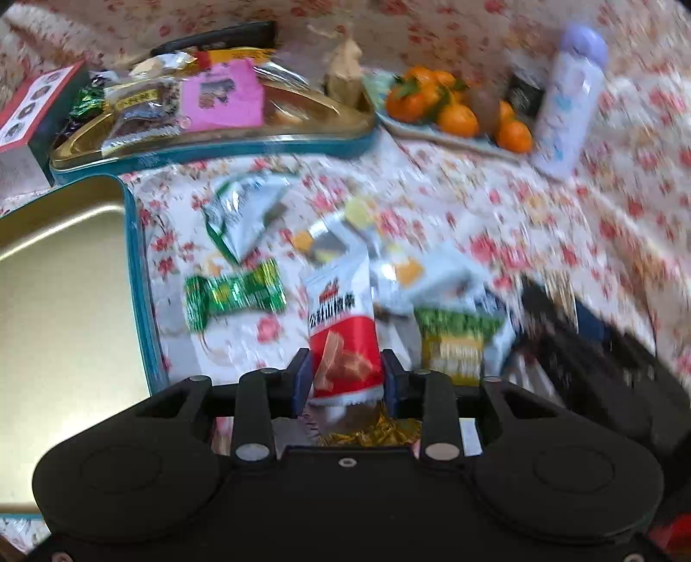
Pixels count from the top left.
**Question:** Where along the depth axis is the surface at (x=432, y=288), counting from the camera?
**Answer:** Roughly 0.185 m from the viewpoint.

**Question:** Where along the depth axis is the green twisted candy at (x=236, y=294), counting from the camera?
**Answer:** Roughly 0.173 m from the viewpoint.

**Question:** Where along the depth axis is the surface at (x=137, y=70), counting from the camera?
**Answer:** Roughly 0.215 m from the viewpoint.

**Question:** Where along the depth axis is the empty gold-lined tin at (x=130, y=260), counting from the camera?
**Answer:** Roughly 0.143 m from the viewpoint.

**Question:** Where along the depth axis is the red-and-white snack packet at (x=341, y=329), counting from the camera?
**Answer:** Roughly 0.143 m from the viewpoint.

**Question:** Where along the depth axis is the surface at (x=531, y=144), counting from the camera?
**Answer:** Roughly 0.297 m from the viewpoint.

